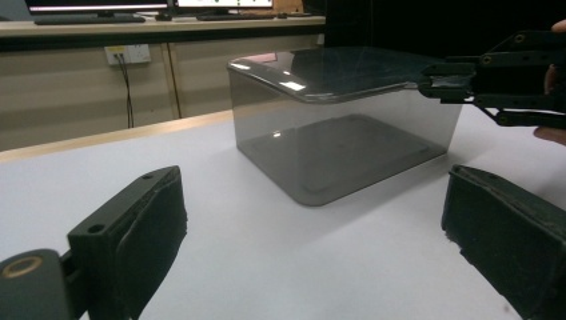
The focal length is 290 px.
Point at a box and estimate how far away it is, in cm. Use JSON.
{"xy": [338, 124], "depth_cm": 22.5}
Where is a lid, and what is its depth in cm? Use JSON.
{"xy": [329, 75], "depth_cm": 25.5}
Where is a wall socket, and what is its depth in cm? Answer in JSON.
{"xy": [134, 52], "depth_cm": 124.4}
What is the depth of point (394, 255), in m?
0.209
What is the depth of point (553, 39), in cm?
21.2
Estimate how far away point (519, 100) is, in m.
0.221
